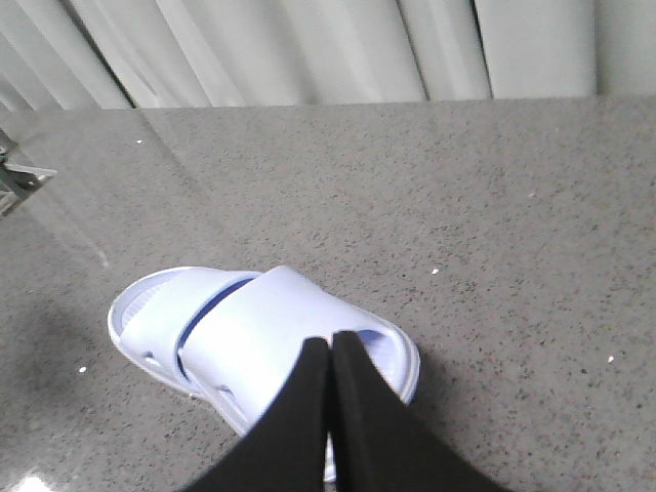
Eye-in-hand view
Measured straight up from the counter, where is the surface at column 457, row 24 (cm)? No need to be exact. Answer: Its height is 8 cm.
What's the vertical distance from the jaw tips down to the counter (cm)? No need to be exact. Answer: I'd estimate 19 cm.
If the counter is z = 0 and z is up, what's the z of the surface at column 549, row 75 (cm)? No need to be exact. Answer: It's 2 cm up.
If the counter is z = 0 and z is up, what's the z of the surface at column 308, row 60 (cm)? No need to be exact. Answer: It's 6 cm up.
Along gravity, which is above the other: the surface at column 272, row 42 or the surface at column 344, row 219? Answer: The surface at column 272, row 42 is higher.
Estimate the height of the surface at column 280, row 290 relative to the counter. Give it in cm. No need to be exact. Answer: Its height is 9 cm.
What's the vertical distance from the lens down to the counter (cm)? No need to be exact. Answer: It's 28 cm up.
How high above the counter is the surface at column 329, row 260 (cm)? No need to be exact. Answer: Its height is 0 cm.
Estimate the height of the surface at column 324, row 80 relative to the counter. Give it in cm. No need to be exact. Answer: It's 3 cm up.
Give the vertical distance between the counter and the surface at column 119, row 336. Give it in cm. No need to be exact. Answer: It's 4 cm up.
